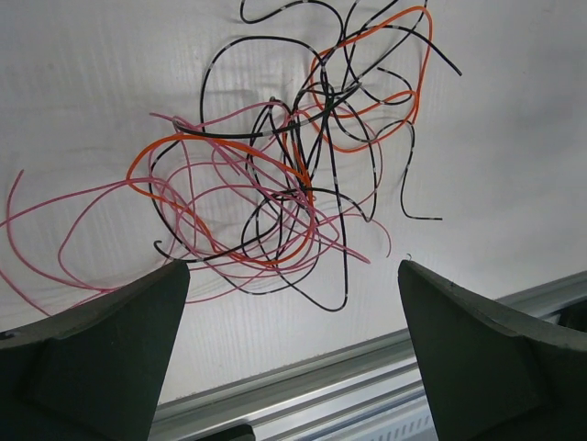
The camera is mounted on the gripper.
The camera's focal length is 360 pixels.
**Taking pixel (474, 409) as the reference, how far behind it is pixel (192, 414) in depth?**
203 mm

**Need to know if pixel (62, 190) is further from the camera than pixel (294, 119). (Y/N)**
N

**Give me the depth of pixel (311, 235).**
260 mm

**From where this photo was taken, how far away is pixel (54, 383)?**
69 mm

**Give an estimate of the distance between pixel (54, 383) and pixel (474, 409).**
93 mm

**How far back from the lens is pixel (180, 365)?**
264 mm

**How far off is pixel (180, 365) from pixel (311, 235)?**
135 mm

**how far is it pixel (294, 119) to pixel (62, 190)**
136 mm

